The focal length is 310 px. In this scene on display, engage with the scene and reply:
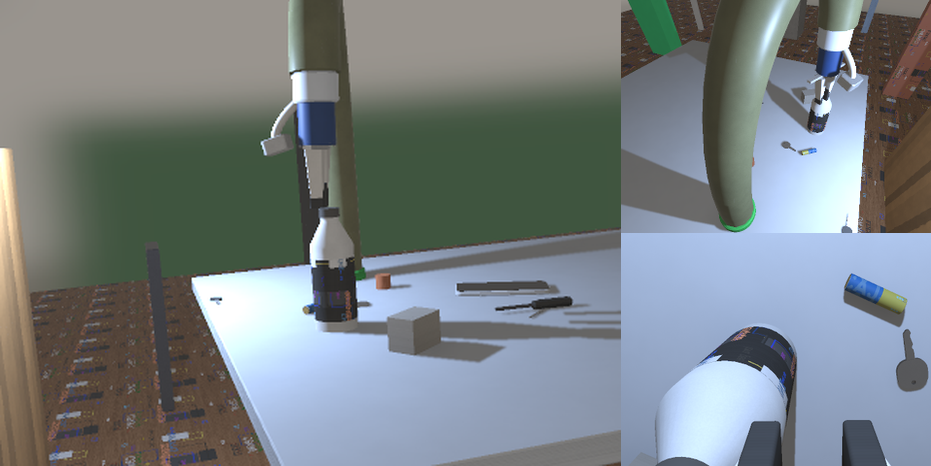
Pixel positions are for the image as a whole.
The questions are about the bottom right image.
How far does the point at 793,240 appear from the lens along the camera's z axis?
247 mm

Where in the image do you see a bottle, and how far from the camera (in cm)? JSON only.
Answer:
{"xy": [713, 424], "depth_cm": 13.0}

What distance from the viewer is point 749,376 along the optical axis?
0.155m

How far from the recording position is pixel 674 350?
0.934ft

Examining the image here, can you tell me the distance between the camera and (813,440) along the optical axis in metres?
0.293

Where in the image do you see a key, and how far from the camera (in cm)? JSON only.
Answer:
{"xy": [911, 367], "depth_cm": 25.8}

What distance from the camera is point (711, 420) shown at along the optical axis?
0.431 feet

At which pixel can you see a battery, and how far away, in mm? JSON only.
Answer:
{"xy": [875, 294], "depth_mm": 236}

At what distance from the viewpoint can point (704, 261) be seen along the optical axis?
260mm
